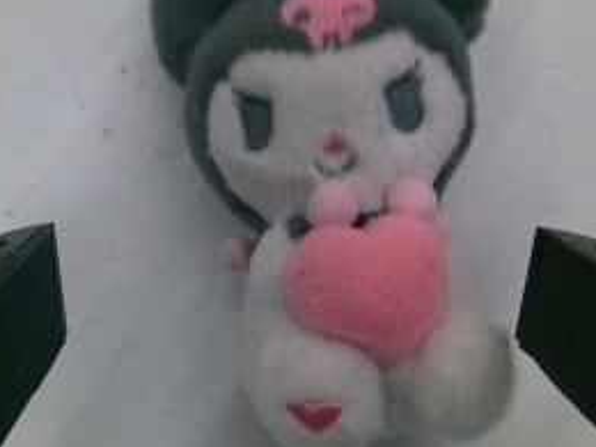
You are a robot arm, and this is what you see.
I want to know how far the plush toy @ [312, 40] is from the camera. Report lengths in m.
Around 0.096 meters
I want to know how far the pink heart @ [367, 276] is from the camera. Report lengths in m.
Around 0.084 meters
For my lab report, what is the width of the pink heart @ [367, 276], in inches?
Around 1.1 inches
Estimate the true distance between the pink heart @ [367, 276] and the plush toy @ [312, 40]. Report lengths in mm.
Around 46 millimeters
